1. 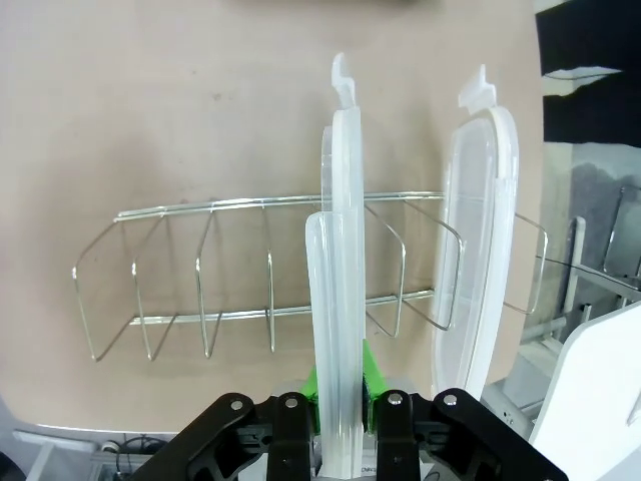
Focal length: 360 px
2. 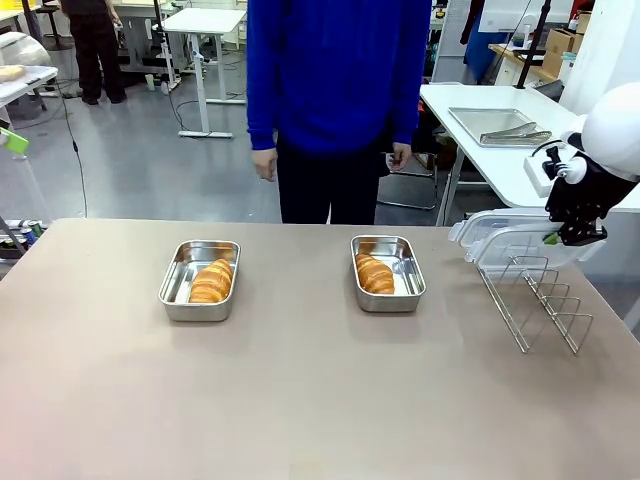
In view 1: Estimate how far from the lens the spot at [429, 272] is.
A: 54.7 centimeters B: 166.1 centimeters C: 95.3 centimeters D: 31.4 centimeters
D
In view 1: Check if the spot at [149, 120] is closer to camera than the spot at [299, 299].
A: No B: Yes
B
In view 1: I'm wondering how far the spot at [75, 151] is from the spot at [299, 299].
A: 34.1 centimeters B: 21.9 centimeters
B
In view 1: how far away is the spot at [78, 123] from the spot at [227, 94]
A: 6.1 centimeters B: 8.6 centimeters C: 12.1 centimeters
C
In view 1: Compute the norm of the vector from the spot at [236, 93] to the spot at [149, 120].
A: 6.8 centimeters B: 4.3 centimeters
A
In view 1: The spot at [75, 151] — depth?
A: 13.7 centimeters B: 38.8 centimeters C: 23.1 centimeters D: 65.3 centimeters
C
